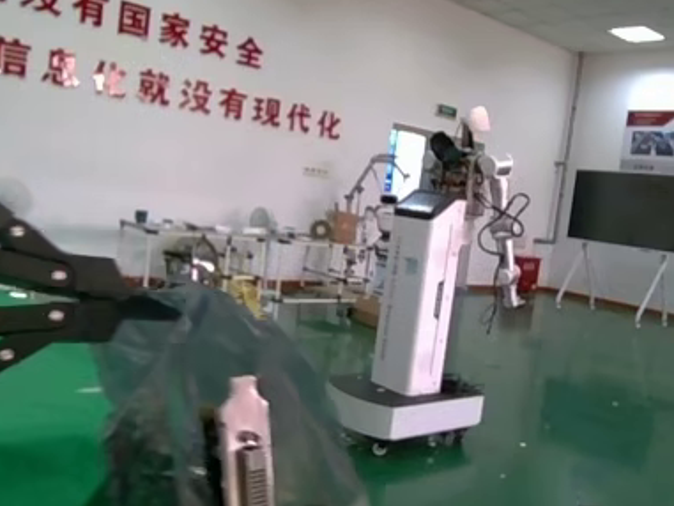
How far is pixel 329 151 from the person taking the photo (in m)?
6.530

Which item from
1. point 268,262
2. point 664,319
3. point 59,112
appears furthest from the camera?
point 664,319

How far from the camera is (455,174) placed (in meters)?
3.227

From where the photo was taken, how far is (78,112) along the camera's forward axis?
5439 millimetres

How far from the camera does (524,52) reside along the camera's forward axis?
24.639 ft

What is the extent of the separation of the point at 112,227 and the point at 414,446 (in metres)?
3.445

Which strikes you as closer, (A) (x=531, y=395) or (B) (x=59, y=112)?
(A) (x=531, y=395)

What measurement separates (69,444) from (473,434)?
275.0 cm

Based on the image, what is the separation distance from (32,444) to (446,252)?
236.4cm

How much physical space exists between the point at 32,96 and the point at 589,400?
4.412m

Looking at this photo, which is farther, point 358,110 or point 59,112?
point 358,110

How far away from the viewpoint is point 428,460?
2.992 m

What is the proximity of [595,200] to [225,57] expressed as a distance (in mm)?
3840

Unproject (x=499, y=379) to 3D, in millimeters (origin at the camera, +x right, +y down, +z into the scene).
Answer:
(1044, 812, 4351)

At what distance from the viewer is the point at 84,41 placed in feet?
17.721

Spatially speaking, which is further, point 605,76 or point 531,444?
point 605,76

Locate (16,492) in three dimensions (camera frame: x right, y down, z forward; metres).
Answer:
(-0.373, 0.282, 0.850)

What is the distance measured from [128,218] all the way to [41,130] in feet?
2.898

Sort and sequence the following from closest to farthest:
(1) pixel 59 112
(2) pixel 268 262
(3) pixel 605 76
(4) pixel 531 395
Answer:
1. (4) pixel 531 395
2. (1) pixel 59 112
3. (2) pixel 268 262
4. (3) pixel 605 76

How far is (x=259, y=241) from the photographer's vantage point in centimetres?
583.7

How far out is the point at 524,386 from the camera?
13.849 ft

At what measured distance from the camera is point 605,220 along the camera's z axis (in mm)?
6782

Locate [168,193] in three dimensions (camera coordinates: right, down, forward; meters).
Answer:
(-1.354, -0.481, 5.852)
